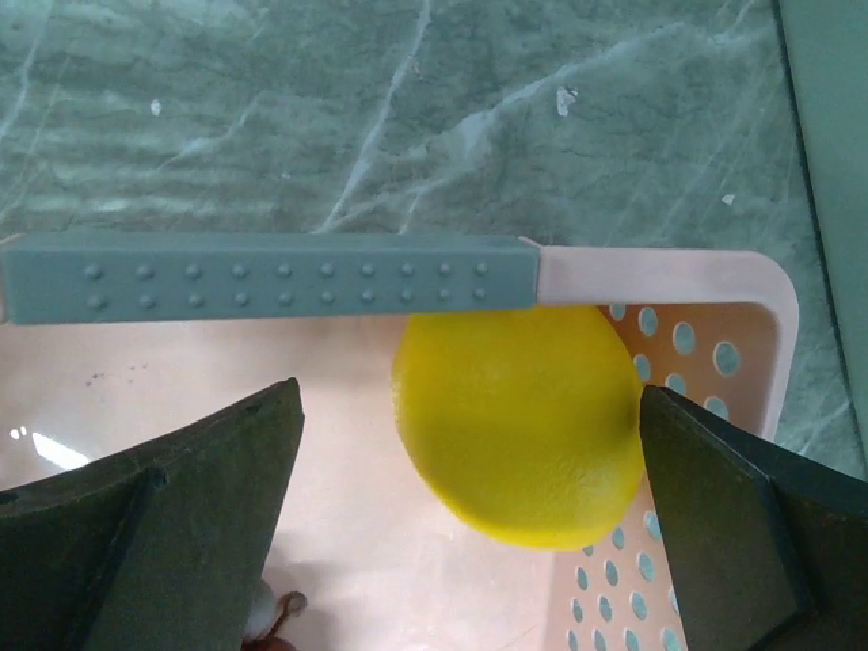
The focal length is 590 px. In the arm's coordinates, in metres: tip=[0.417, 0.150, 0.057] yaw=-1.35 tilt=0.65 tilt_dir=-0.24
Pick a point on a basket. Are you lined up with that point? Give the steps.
Basket: pixel (33, 396)
Spot straight below the gripper: (470, 396)
Error right in the image ≈ -0.109 m
Error up in the image ≈ -0.002 m
Image right, in the arm's axes = (cos(yaw), sin(yaw)) = (cos(-1.35), sin(-1.35)) = (0.219, -0.976)
Image up, in the arm's axes = (-sin(yaw), cos(yaw)) = (0.976, 0.219)
Move = error right × image right + error up × image up = -0.109 × (0.219, -0.976) + (-0.002) × (0.976, 0.219) = (-0.026, 0.106) m
New position = tip + move = (0.417, 0.150) + (-0.026, 0.106) = (0.391, 0.256) m
Distance to move = √((-0.026)² + 0.106²) = 0.109 m
Lined up (within 0.02 m)? 0.109 ≥ 0.02, so no
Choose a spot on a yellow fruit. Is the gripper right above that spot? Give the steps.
Yellow fruit: pixel (517, 380)
Spot straight below the gripper: (470, 396)
Error right in the image ≈ 0.006 m
Error up in the image ≈ 0.010 m
Image right, in the arm's axes = (cos(yaw), sin(yaw)) = (cos(-1.35), sin(-1.35)) = (0.219, -0.976)
Image up, in the arm's axes = (-sin(yaw), cos(yaw)) = (0.976, 0.219)
Move = error right × image right + error up × image up = 0.006 × (0.219, -0.976) + 0.010 × (0.976, 0.219) = (0.011, -0.004) m
New position = tip + move = (0.417, 0.150) + (0.011, -0.004) = (0.428, 0.146) m
Distance to move = √(0.011² + (-0.004)²) = 0.012 m
Lined up (within 0.02 m)? 0.012 < 0.02, so yes
